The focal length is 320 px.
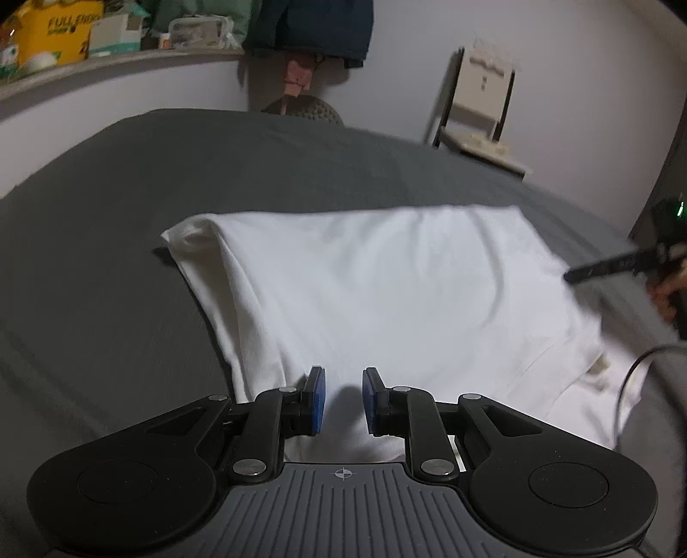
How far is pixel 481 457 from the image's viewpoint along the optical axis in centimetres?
6.7

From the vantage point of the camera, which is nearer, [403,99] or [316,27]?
[316,27]

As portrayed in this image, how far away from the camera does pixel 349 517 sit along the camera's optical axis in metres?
0.047

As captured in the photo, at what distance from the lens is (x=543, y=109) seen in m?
1.410

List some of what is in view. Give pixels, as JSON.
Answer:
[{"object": "white shirt", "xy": [386, 292]}]

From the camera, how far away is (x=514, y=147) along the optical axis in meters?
1.585

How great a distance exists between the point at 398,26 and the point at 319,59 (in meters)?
0.504

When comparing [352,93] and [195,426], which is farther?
[352,93]

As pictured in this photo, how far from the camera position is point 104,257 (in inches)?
6.14

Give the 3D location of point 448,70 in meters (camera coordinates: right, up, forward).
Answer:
(0.587, 1.240, 1.372)

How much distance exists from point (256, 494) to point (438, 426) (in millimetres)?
49

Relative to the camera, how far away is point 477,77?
1340 mm

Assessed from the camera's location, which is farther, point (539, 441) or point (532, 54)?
point (532, 54)

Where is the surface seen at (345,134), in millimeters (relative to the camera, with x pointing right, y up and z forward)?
(8, 272, 493)

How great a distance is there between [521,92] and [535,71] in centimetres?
18.7

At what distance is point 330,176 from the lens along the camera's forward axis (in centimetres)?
32.3

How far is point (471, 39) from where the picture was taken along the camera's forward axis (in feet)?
4.027

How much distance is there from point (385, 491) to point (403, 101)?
1.868m
